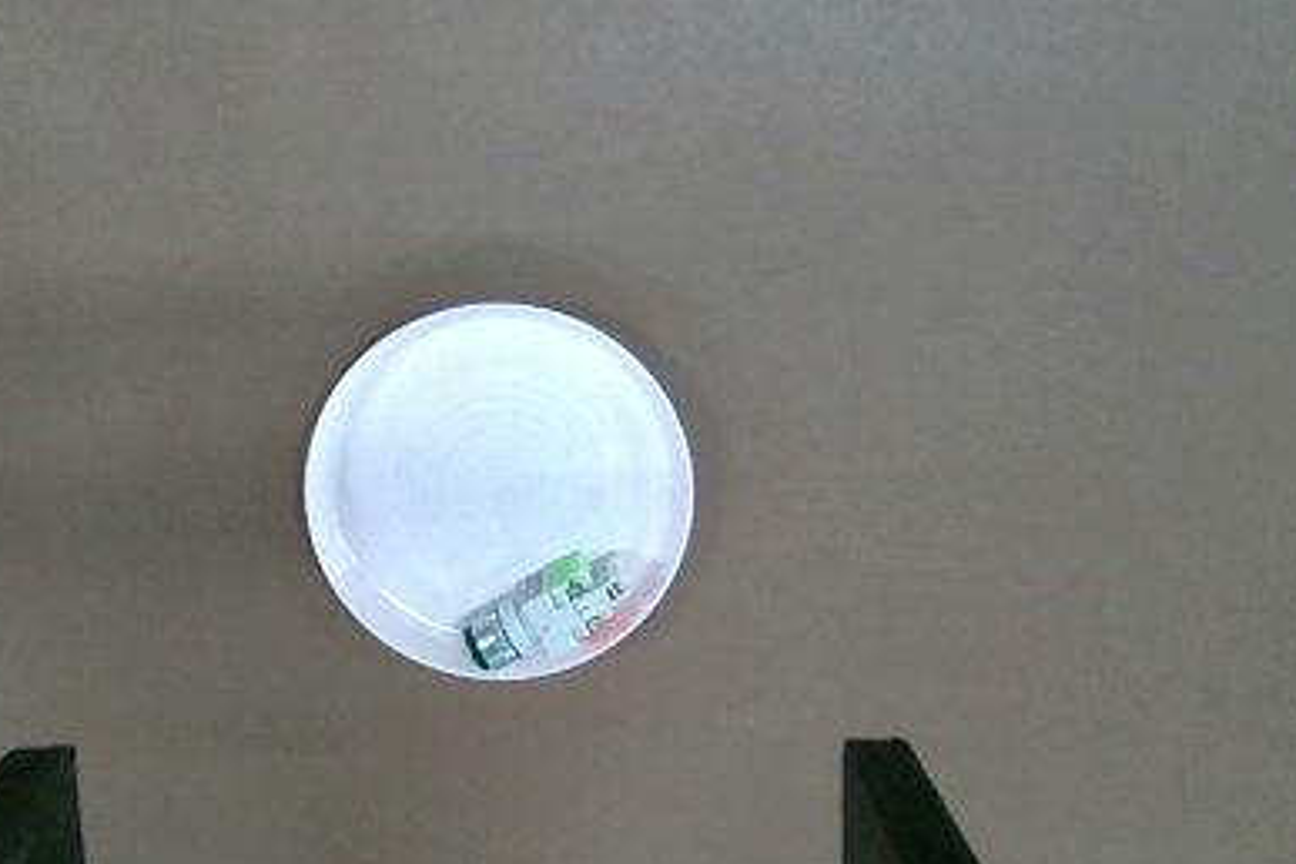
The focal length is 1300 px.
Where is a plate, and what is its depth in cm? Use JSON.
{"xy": [497, 440], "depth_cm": 62.6}
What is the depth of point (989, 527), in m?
0.631
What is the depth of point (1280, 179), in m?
0.606
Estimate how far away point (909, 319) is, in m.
0.617
